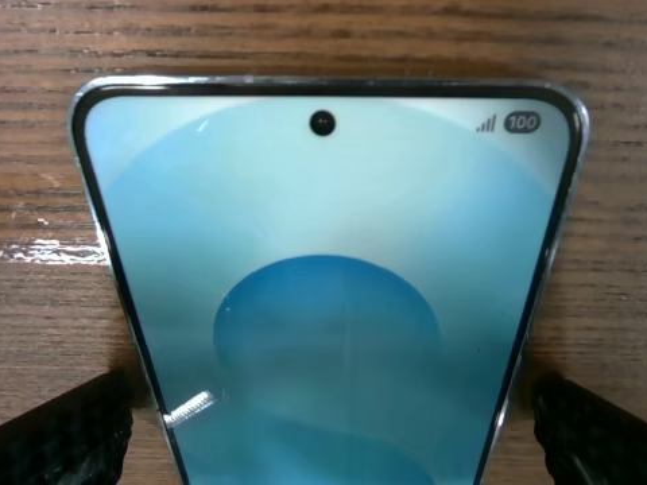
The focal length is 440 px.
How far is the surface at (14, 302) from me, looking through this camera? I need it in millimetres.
approximately 88 millimetres
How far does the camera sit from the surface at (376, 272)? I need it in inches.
approximately 2.8 inches
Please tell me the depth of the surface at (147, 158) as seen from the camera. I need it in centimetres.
approximately 6.4 centimetres
